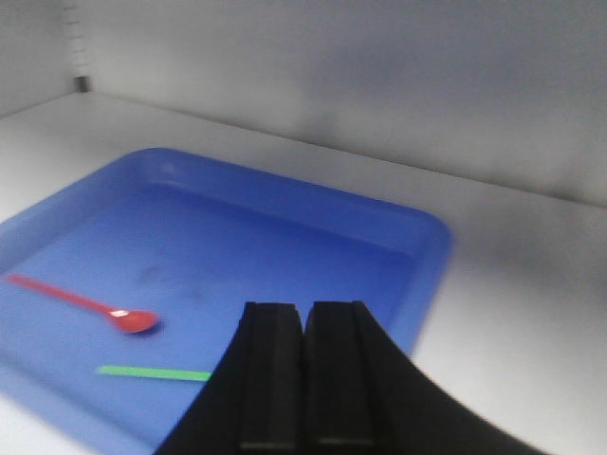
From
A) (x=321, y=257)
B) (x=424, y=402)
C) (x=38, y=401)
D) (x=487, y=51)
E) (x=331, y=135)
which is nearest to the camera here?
(x=424, y=402)

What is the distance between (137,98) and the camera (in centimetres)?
68.0

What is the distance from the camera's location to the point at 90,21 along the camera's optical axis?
0.66 meters

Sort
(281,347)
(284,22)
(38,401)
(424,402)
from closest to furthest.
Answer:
(424,402), (281,347), (38,401), (284,22)

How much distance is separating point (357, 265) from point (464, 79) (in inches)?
8.64

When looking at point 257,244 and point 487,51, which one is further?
point 487,51

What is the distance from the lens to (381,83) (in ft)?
1.61

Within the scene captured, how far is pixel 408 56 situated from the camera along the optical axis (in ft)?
1.53

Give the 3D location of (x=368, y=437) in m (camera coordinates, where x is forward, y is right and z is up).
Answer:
(0.079, 0.011, -0.037)

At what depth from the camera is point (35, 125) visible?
24.12 inches

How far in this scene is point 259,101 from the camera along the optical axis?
0.58 m

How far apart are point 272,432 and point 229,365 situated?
0.068 feet

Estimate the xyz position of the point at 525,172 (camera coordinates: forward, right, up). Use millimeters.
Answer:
(463, 217, 41)

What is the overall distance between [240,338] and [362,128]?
1.474ft

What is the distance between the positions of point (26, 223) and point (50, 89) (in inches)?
15.39

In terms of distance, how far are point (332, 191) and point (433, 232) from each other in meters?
0.10

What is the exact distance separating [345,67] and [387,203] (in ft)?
0.61

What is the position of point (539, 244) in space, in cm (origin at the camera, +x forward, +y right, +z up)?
(39.5, 19.6, -2.5)

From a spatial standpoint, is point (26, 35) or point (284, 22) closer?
point (284, 22)

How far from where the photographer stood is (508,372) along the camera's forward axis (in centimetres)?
28.7

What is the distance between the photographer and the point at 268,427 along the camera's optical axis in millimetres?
78

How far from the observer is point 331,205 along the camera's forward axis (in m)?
0.40

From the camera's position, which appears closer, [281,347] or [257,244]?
[281,347]
